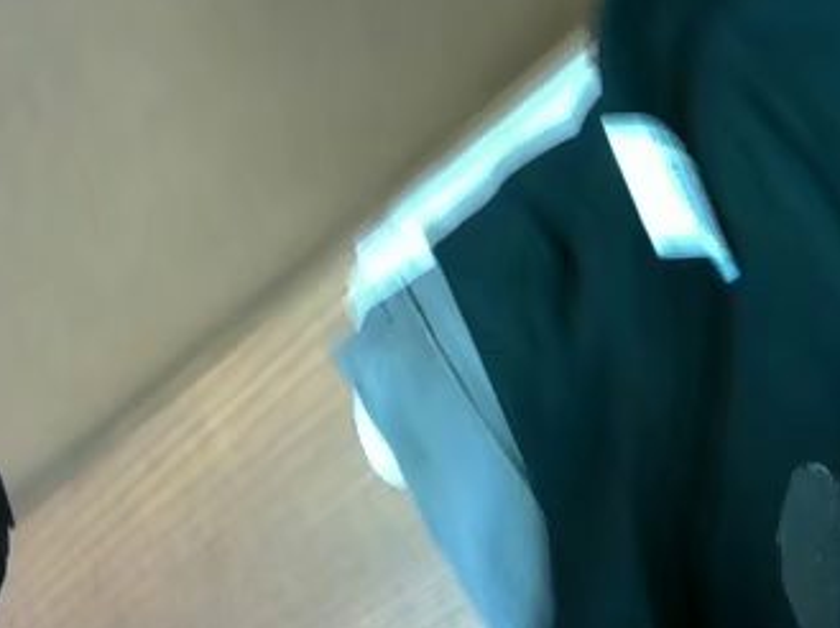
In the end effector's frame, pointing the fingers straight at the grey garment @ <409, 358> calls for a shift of 4 mm right and 70 mm down.
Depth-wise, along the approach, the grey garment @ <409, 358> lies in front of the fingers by 128 mm.
